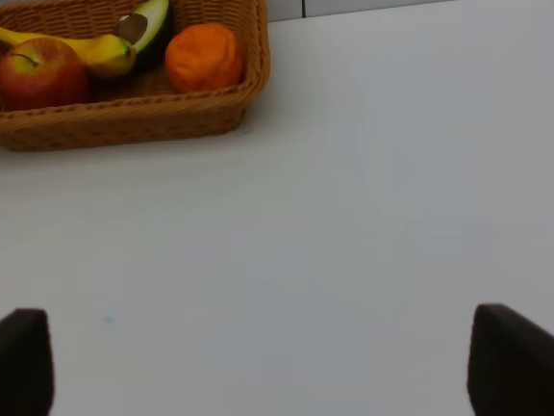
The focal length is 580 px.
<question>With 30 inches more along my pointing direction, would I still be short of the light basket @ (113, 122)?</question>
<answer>no</answer>
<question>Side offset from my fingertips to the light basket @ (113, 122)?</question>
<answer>4.7 inches to the left to line up with the light basket @ (113, 122).</answer>
